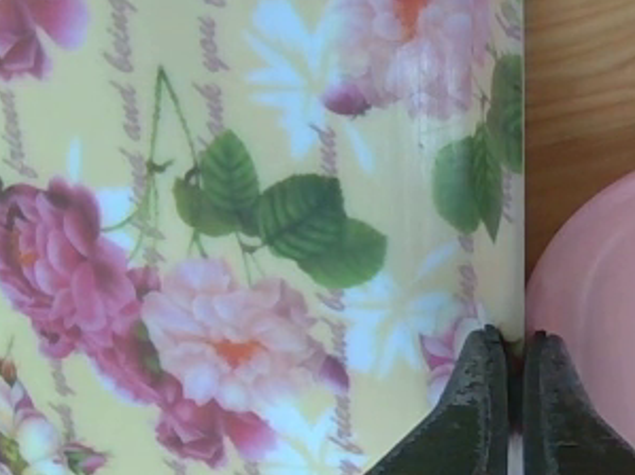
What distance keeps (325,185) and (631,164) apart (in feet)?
0.168

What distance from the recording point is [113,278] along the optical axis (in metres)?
0.175

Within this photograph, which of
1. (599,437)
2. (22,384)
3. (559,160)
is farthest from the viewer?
(22,384)

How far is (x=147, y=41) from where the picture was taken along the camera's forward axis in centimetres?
15.9

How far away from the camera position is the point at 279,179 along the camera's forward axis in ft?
0.526

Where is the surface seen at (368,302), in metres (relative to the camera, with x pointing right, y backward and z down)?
(0.009, -0.162, 0.011)

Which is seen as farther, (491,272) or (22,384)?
(22,384)

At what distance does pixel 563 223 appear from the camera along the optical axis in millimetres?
149

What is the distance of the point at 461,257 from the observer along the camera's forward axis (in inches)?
6.03

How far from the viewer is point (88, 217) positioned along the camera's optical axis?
6.80 inches

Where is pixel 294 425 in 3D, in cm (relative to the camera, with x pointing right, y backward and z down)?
(-0.3, -17.3, 3.4)

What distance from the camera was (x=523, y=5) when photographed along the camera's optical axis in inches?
5.53

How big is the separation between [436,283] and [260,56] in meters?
0.047

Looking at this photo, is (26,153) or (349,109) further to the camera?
(26,153)

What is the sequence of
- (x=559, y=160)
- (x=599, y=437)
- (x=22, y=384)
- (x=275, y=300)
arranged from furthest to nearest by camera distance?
(x=22, y=384) → (x=275, y=300) → (x=559, y=160) → (x=599, y=437)

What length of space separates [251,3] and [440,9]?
31mm

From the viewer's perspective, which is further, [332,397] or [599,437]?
[332,397]

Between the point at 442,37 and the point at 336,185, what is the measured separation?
0.102 feet

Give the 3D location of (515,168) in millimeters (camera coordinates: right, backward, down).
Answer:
(31, -142, -11)

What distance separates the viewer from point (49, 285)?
0.179 meters

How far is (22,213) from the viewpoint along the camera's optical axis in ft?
0.580

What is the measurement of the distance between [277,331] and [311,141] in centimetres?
3.6
